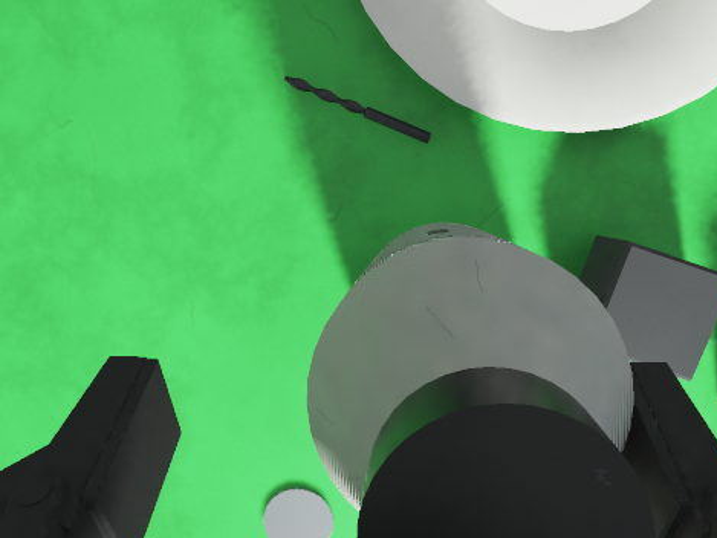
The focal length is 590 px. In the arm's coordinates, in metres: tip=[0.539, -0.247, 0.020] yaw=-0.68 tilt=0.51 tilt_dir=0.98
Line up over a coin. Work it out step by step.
Coin: at (298, 520)
Spot straight below the gripper: (388, 398)
Gap right in the image ≈ -0.035 m
Gap up in the image ≈ -0.075 m
Image right, in the arm's axes = (cos(yaw), sin(yaw)) = (cos(-0.68), sin(-0.68)) = (0.778, -0.629)
Image up, in the arm's axes = (-sin(yaw), cos(yaw)) = (0.629, 0.778)
Move = gap right × image right + gap up × image up = -0.035 × (0.778, -0.629) + (-0.075) × (0.629, 0.778) = (-0.074, -0.036) m
New position = tip + move = (0.539, -0.247) + (-0.074, -0.036) = (0.465, -0.283) m
Length of the move = √((-0.074)² + (-0.036)²) = 0.082 m
Lined up already (within 0.02 m)? 0.082 ≥ 0.02, so no
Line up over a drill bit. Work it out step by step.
Drill bit: at (360, 109)
Spot straight below the gripper: (388, 398)
Gap right in the image ≈ -0.014 m
Gap up in the image ≈ 0.068 m
Image right, in the arm's axes = (cos(yaw), sin(yaw)) = (cos(-0.68), sin(-0.68)) = (0.778, -0.629)
Image up, in the arm's axes = (-sin(yaw), cos(yaw)) = (0.629, 0.778)
Move = gap right × image right + gap up × image up = -0.014 × (0.778, -0.629) + 0.068 × (0.629, 0.778) = (0.032, 0.062) m
New position = tip + move = (0.539, -0.247) + (0.032, 0.062) = (0.571, -0.185) m
Length of the move = √(0.032² + 0.062²) = 0.070 m
Lined up already (within 0.02 m)? 0.070 ≥ 0.02, so no
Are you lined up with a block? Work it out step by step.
Block: at (656, 301)
Spot straight below the gripper: (388, 398)
Gap right in the image ≈ 0.072 m
Gap up in the image ≈ 0.012 m
Image right, in the arm's axes = (cos(yaw), sin(yaw)) = (cos(-0.68), sin(-0.68)) = (0.778, -0.629)
Image up, in the arm's axes = (-sin(yaw), cos(yaw)) = (0.629, 0.778)
Move = gap right × image right + gap up × image up = 0.072 × (0.778, -0.629) + 0.012 × (0.629, 0.778) = (0.064, -0.036) m
New position = tip + move = (0.539, -0.247) + (0.064, -0.036) = (0.603, -0.283) m
Length of the move = √(0.064² + (-0.036)²) = 0.073 m
Lined up (within 0.02 m)? 0.073 ≥ 0.02, so no
